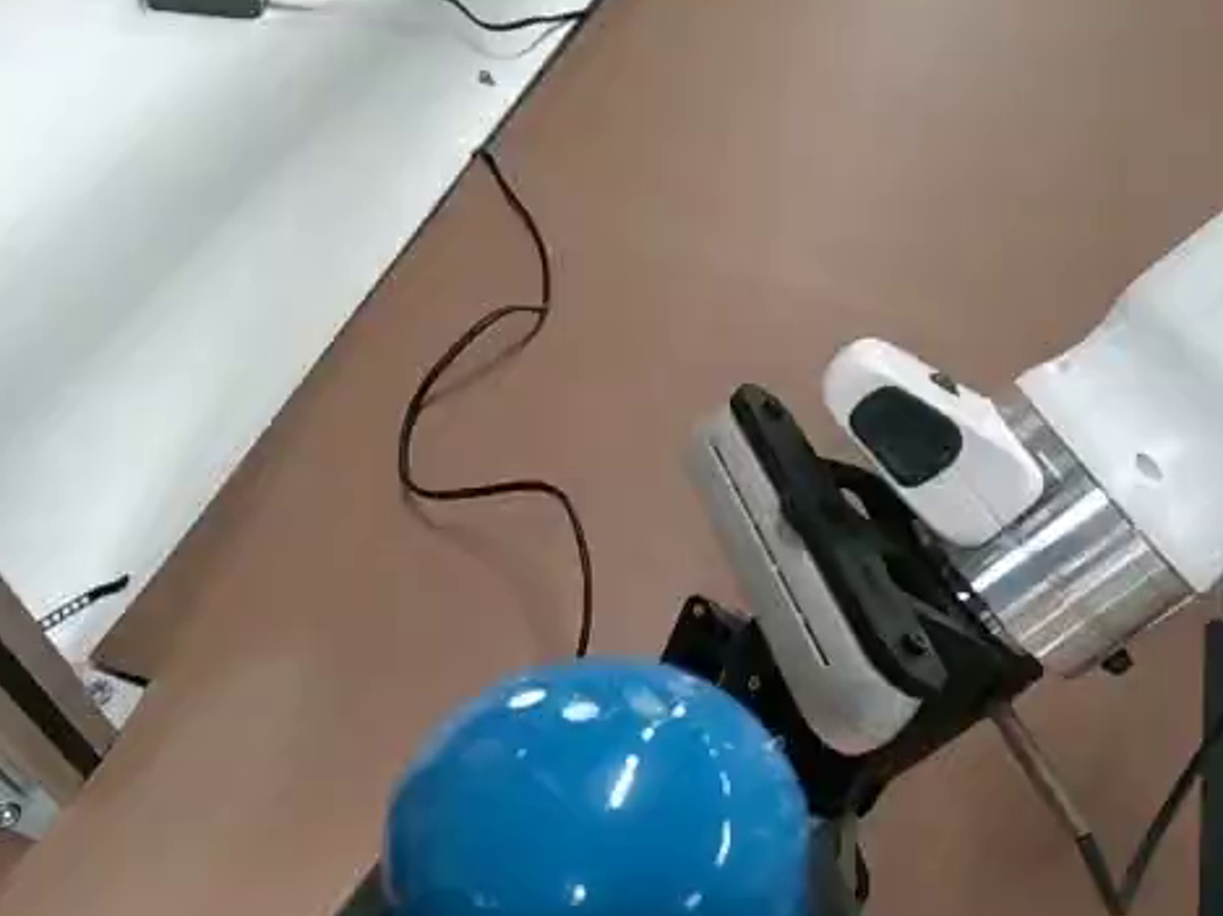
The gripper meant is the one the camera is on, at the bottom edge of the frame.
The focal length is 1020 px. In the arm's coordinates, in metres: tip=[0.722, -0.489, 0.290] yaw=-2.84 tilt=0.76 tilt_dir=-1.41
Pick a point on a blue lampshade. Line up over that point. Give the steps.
Blue lampshade: pixel (595, 880)
Spot straight below the gripper: (619, 872)
Error right in the image: about -0.006 m
Error up in the image: about -0.016 m
Image right, in the arm's axes = (cos(yaw), sin(yaw)) = (cos(-2.84), sin(-2.84)) = (-0.955, -0.297)
Image up, in the arm's axes = (-sin(yaw), cos(yaw)) = (0.297, -0.955)
Move = error right * image right + error up * image up = -0.006 * (-0.955, -0.297) + (-0.016) * (0.297, -0.955) = (0.001, 0.017) m
New position = tip + move = (0.722, -0.489) + (0.001, 0.017) = (0.723, -0.472) m
Length of the move = sqrt(0.001^2 + 0.017^2) = 0.017 m
Already lined up (within 0.02 m)? 0.017 < 0.02, so yes
